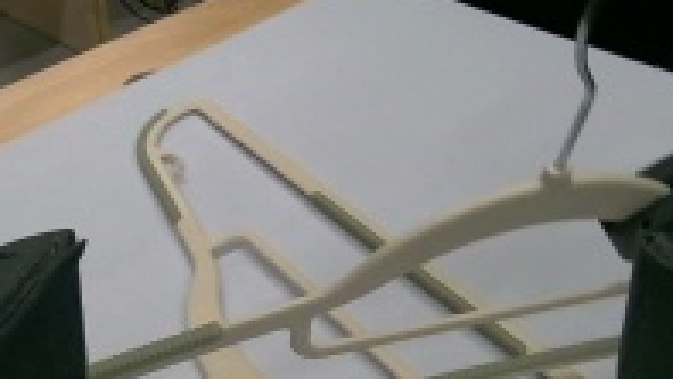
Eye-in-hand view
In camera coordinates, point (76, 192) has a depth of 42cm.
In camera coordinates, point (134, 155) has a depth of 45cm.
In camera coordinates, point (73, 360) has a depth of 9cm.
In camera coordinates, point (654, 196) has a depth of 24cm.
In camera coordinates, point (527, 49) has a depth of 59cm.
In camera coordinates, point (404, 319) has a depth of 36cm.
